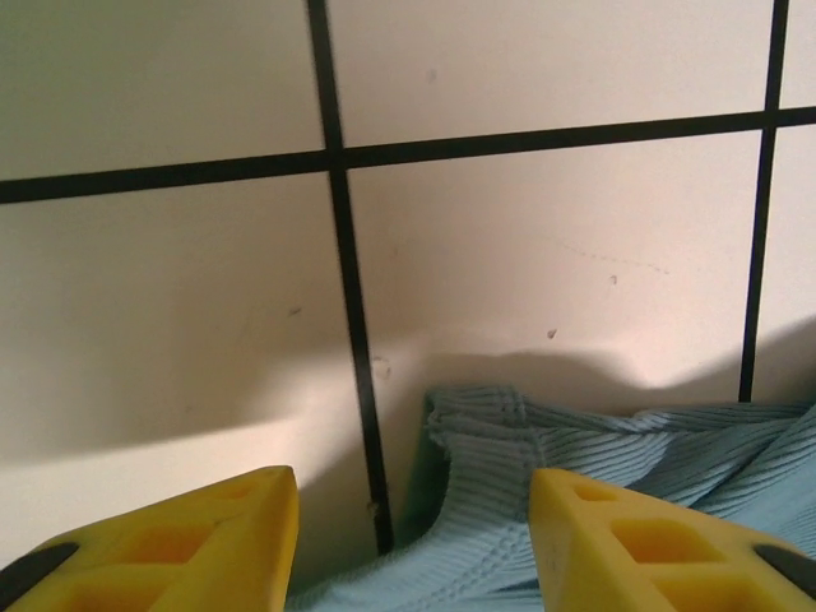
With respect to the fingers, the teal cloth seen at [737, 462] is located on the right.
